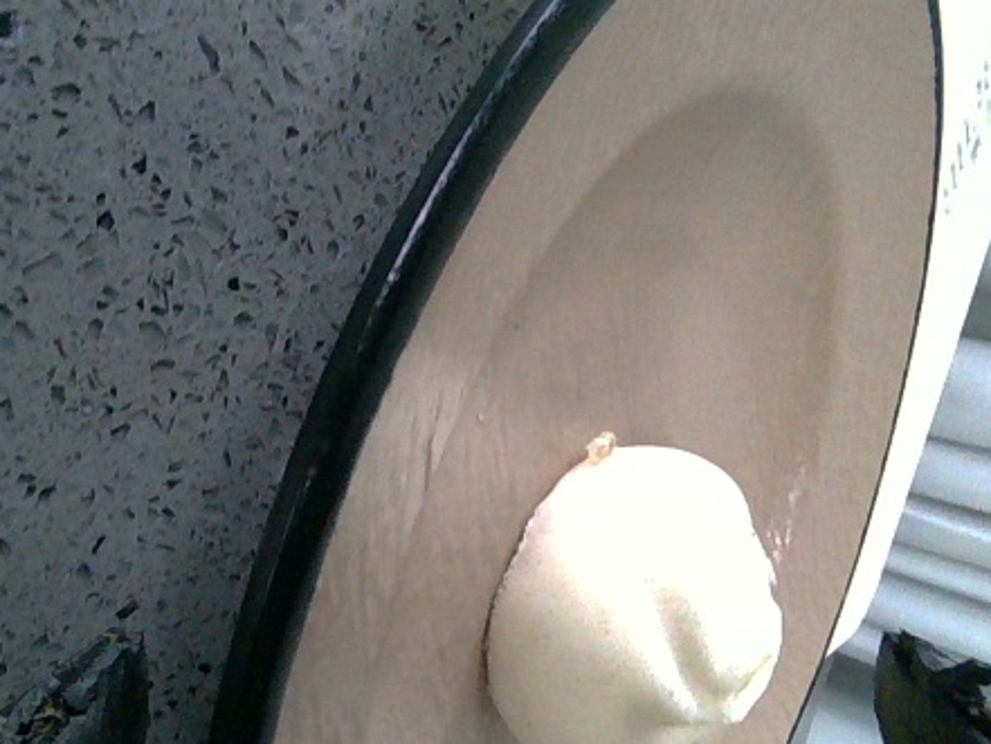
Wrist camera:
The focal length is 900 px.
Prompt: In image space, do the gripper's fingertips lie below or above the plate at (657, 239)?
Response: below

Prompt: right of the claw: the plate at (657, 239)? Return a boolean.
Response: true

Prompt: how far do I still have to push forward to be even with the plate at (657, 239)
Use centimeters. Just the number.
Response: 8.0

